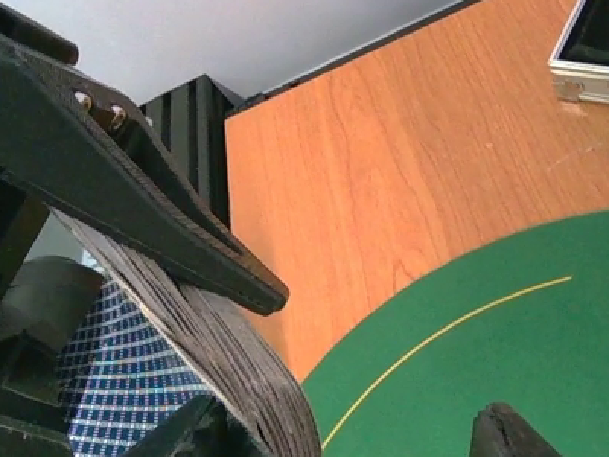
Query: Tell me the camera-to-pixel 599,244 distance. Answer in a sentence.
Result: Pixel 599,244 appears at a camera distance of 12.4 in.
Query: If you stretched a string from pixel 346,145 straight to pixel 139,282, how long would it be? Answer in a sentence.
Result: The 3D distance between pixel 346,145 and pixel 139,282 comes to 13.3 in.
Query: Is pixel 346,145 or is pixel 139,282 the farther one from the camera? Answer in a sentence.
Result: Depth comparison of pixel 346,145 and pixel 139,282: the farther is pixel 346,145.
